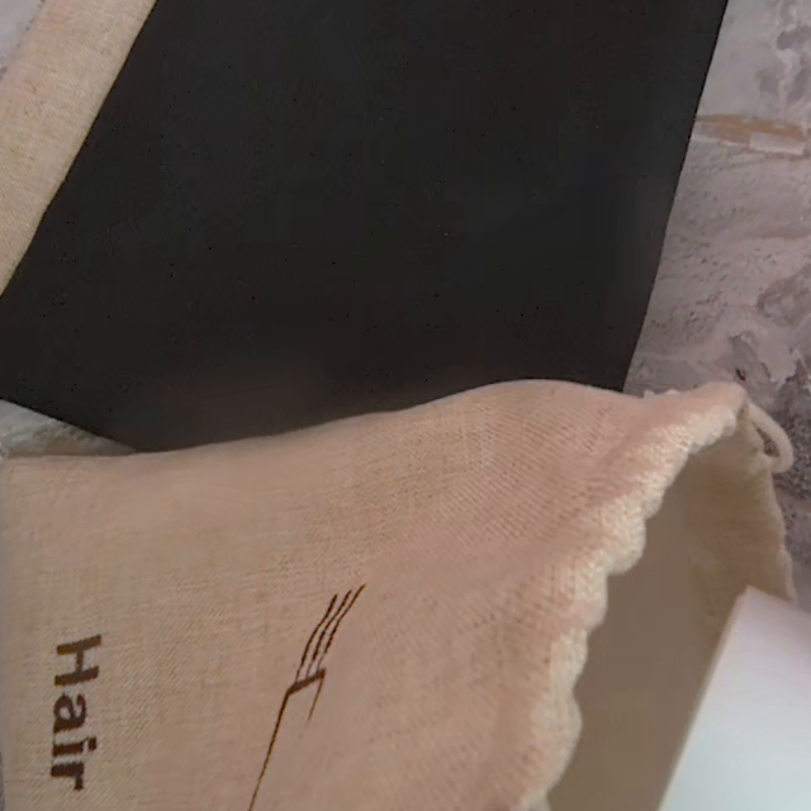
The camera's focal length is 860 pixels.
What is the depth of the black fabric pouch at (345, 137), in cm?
30.2
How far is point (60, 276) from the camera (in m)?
0.28
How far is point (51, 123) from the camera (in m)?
0.31
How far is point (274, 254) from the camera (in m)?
0.28
